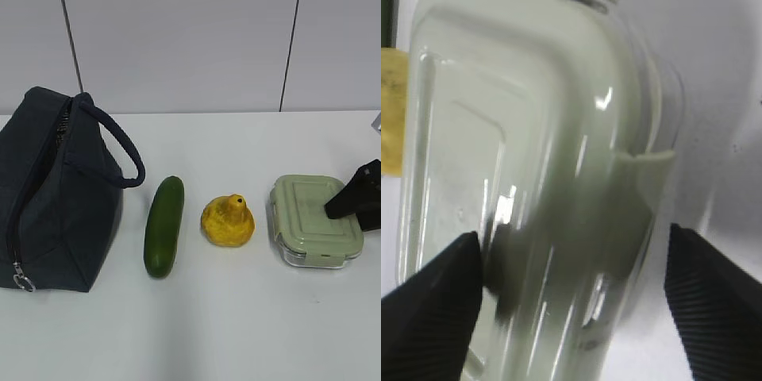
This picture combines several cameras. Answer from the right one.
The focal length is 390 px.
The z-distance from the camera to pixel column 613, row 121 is 8.9cm.
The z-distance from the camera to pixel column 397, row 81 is 19.4cm.
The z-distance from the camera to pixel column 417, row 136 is 13.9cm.
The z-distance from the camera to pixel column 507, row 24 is 10.2cm.
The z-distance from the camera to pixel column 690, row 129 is 13.4cm.
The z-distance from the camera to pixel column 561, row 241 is 10.1cm.
